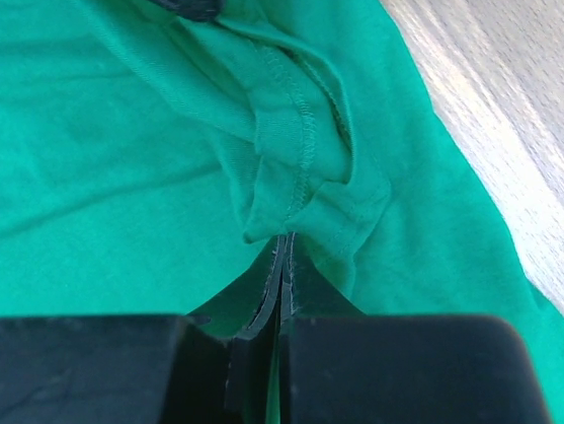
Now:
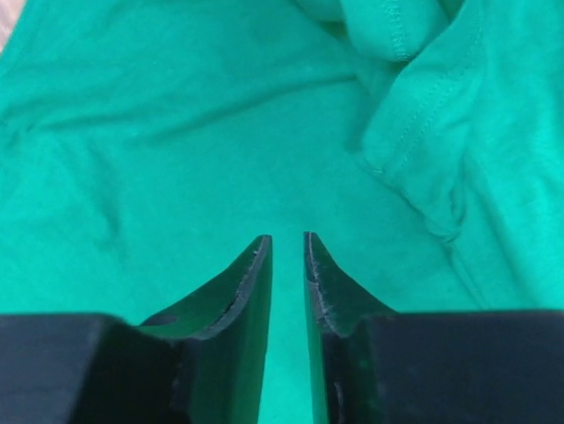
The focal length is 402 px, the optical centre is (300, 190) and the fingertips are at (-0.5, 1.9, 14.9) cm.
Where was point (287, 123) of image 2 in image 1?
[119, 227]
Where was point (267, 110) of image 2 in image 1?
[96, 213]
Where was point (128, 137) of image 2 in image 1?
out of view
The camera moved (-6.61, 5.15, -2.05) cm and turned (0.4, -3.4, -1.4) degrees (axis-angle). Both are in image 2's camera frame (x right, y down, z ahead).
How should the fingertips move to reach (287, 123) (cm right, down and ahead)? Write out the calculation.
Match in image 1: (119, 227)
Lens distortion: small
Corrected for the turn = (119, 227) rotated by (-0.4, 3.4, 1.4) degrees = (146, 225)
Shift in x = 146 - 287 = -141 px
Pixels from centre = 146 - 300 = -154 px
Depth = (focal length * move right - pixels from centre * move ahead) / shift = (402 * (-6.61) - (-154) * (-2.05)) / (-141) = (-2657.22 - 315.7) / (-141) = -2972.92 / (-141) = 21.1 cm
Right of the camera = (x - centre x) * depth / focal length = (287 - 300) * 21.1 / 402 = -0.7 cm
Down from the camera = (y - centre y) * depth / focal length = (123 - 190) * 21.1 / 402 = -3.5 cm
From the fingertips = (right, down, depth) - fingertips = (-0.7, -3.5, 21.1) - (-0.5, 1.9, 14.9) = (-0.2, -5.4, 6.2) cm
Would closing now pinch that exact spot? no
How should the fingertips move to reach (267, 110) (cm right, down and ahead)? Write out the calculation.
Match in image 1: (96, 213)
Lens distortion: small
Corrected for the turn = (96, 213) rotated by (-0.4, 3.4, 1.4) degrees = (125, 211)
Shift in x = 125 - 267 = -142 px
Pixels from centre = 125 - 300 = -175 px
Depth = (focal length * move right - pixels from centre * move ahead) / shift = (402 * (-6.61) - (-175) * (-2.05)) / (-142) = (-2657.22 - 358.75) / (-142) = -3015.97 / (-142) = 21.2 cm
Right of the camera = (x - centre x) * depth / focal length = (267 - 300) * 21.2 / 402 = -1.7 cm
Down from the camera = (y - centre y) * depth / focal length = (110 - 190) * 21.2 / 402 = -4.2 cm
From the fingertips = (right, down, depth) - fingertips = (-1.7, -4.2, 21.2) - (-0.5, 1.9, 14.9) = (-1.2, -6.1, 6.3) cm
Would closing now pinch that exact spot? no
